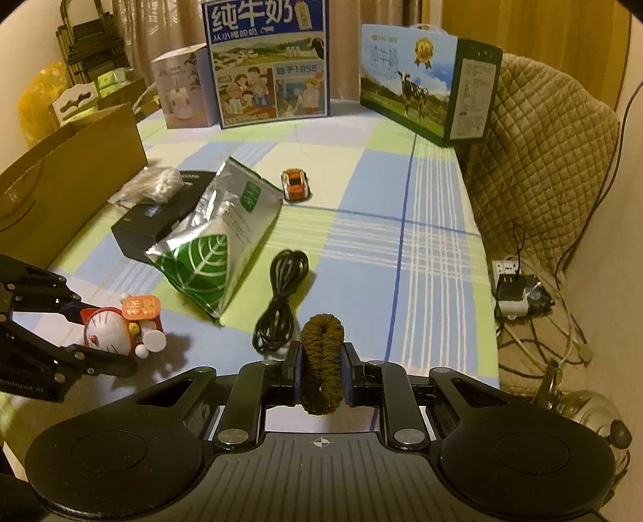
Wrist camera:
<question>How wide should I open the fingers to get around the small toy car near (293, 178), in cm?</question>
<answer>3.1</answer>
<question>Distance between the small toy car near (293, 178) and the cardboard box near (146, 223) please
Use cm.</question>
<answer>18.0</answer>
